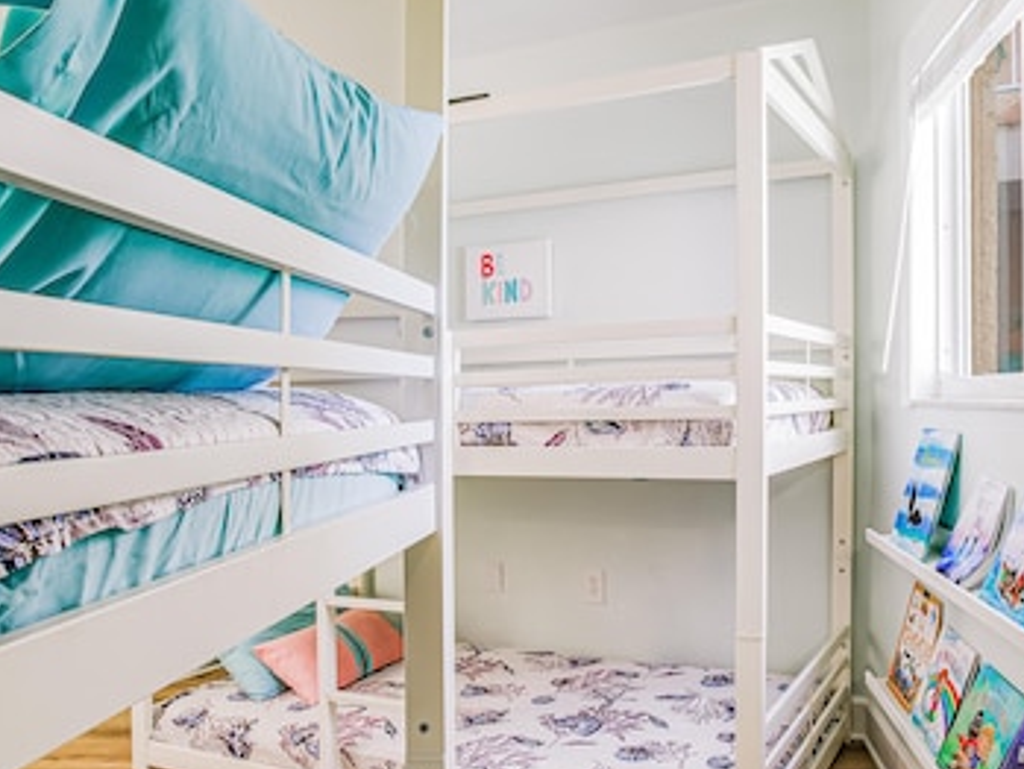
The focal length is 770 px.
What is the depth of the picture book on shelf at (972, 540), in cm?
152.0
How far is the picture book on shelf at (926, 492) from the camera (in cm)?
182.8
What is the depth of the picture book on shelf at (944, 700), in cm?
163.2
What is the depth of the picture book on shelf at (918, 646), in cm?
185.8
